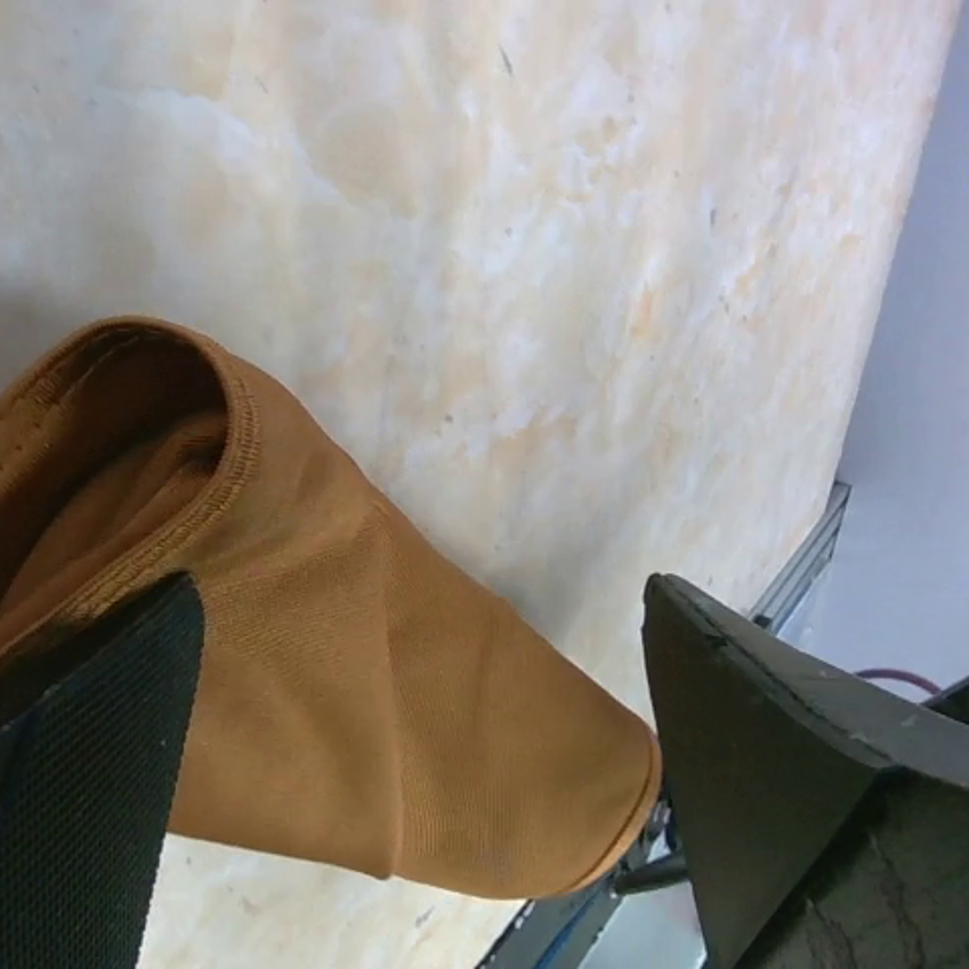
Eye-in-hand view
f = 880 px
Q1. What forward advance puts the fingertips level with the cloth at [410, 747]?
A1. I'd say 14 millimeters.

